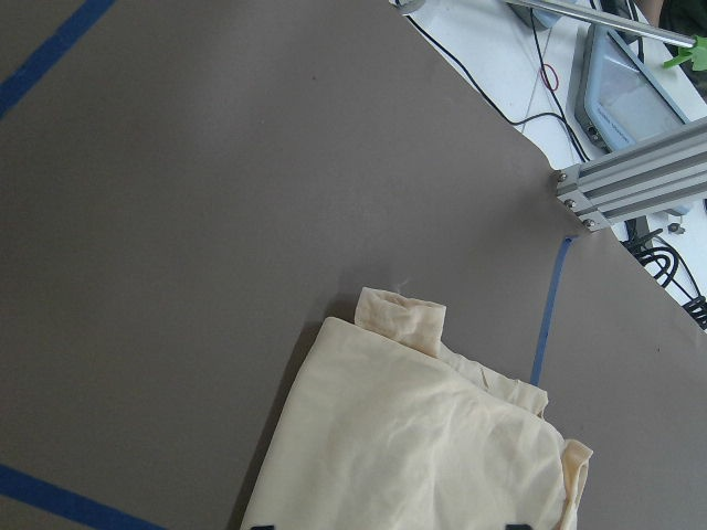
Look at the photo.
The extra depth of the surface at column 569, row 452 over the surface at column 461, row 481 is 0.076 m.
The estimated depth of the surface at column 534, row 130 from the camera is 0.697 m.
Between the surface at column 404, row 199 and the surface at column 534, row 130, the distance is 0.401 m.
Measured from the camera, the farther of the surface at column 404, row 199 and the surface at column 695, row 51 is the surface at column 695, row 51.
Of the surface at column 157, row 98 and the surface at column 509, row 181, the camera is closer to the surface at column 157, row 98.
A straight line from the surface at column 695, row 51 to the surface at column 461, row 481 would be 0.958 m long.
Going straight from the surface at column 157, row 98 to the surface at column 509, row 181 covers 0.303 m.
